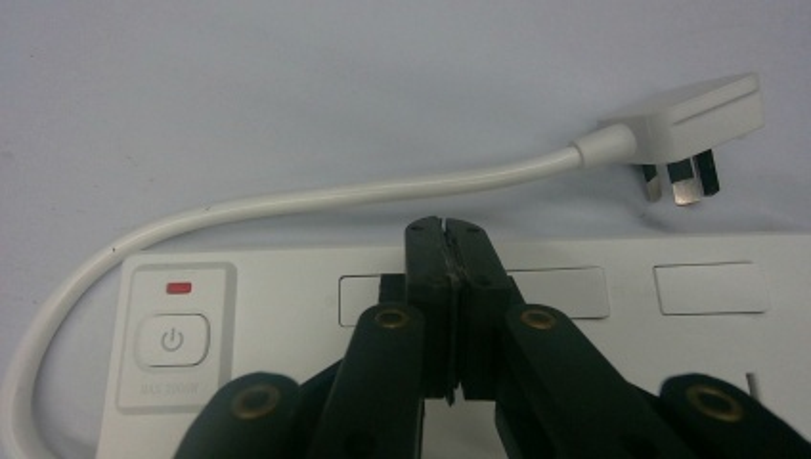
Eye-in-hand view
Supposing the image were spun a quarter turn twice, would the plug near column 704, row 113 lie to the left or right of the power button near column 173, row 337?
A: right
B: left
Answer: B
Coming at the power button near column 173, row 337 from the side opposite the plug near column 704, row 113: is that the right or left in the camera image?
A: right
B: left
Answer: B
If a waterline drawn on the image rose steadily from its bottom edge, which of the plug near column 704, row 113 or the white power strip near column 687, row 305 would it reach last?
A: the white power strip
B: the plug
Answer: B
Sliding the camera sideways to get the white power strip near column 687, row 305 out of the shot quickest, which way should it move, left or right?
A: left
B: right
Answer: A
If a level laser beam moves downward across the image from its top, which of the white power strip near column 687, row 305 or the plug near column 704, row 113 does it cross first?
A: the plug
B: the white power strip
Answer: A
